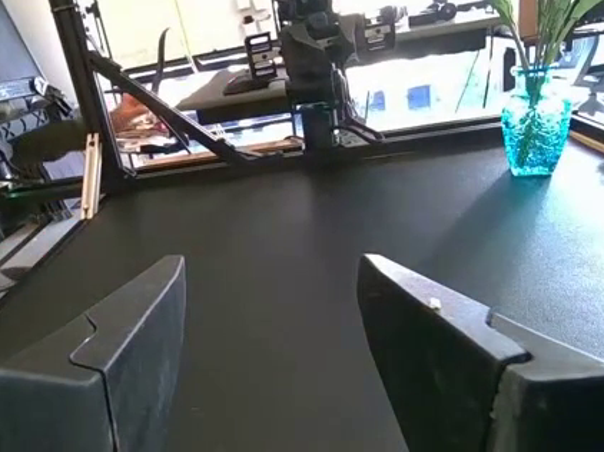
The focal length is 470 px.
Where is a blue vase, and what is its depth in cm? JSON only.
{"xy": [538, 109], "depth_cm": 53.0}
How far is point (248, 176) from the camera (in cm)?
75.9
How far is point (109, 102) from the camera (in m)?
0.835
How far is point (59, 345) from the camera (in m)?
0.065
